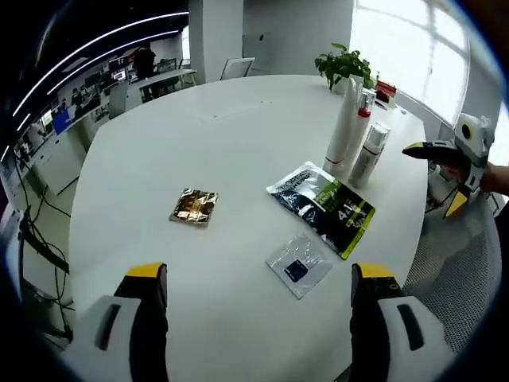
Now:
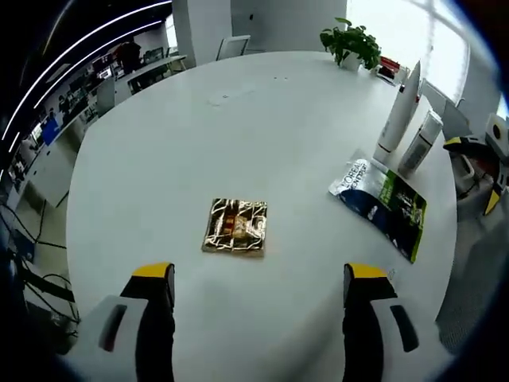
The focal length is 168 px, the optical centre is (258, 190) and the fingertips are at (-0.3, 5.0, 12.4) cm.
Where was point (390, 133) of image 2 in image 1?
[333, 146]
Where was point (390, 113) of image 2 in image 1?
[334, 128]
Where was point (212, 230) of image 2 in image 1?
[178, 207]
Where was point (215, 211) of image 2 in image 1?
[183, 195]
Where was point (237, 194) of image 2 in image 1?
[200, 187]
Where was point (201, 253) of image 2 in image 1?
[168, 221]
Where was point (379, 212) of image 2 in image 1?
[311, 211]
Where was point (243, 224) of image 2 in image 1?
[198, 205]
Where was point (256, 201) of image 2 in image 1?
[212, 192]
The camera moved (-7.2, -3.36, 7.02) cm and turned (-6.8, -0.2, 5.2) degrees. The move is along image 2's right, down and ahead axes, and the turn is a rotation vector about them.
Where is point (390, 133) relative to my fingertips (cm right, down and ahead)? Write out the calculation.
Match in image 1: (333, 146)
Lens distortion: too large to triangulate
Estimated depth ≈ 17.8 cm
Right of the camera ≈ 19.2 cm
Down from the camera ≈ -8.3 cm
Offset = (right, down, depth) − fingertips = (19.2, -8.3, 17.8) − (-0.3, 5.0, 12.4) = (19.5, -13.3, 5.4) cm
Between the fingers? no
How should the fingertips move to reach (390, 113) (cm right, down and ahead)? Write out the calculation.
Match in image 1: (334, 128)
Lens distortion: too large to triangulate
Estimated depth ≈ 16.5 cm
Right of the camera ≈ 19.0 cm
Down from the camera ≈ -11.0 cm
Offset = (right, down, depth) − fingertips = (19.0, -11.0, 16.5) − (-0.3, 5.0, 12.4) = (19.3, -16.0, 4.1) cm
Between the fingers? no
